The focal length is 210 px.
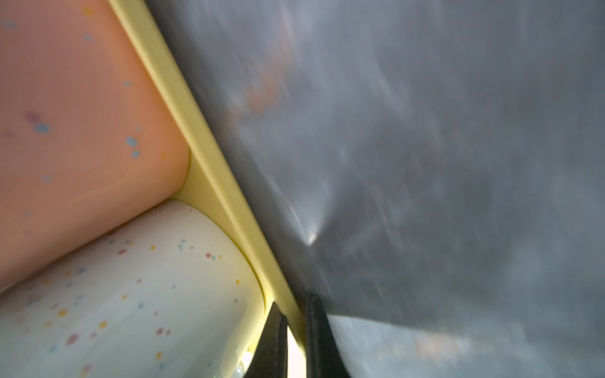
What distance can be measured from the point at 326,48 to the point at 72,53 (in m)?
0.068

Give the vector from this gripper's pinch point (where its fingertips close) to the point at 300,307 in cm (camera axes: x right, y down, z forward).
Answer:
(0.3, 0.2, 0.5)

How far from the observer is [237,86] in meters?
0.065

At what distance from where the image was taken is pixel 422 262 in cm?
6.2

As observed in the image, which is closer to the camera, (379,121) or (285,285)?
(379,121)

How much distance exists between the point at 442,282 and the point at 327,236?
0.035 metres

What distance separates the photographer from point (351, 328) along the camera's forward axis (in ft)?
0.293

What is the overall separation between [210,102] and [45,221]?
54 millimetres

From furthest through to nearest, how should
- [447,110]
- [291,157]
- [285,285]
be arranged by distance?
[285,285] > [291,157] > [447,110]

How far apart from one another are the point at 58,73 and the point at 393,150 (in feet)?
0.289

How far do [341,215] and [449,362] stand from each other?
6.2 centimetres

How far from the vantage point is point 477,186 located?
48 millimetres

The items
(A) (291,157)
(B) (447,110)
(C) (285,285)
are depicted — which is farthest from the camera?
(C) (285,285)

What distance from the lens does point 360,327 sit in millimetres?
86

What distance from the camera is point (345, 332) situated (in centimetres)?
9.2

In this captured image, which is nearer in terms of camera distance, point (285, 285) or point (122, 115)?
point (122, 115)

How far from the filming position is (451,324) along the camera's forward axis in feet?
0.217

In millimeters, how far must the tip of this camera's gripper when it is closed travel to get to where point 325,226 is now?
45

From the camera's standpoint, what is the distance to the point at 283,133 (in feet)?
0.212

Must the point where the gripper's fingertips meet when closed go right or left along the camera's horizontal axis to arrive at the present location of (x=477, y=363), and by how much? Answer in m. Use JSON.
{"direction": "right", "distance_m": 0.059}

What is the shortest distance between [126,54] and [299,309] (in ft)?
0.365

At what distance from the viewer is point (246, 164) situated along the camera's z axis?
77mm

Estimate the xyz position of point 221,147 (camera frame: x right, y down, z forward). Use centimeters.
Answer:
(-2.8, -1.4, 7.9)

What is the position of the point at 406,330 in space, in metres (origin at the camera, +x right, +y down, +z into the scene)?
(0.040, 0.048, 0.076)

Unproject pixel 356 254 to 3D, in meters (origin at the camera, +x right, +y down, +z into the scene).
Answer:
(0.021, 0.021, 0.072)
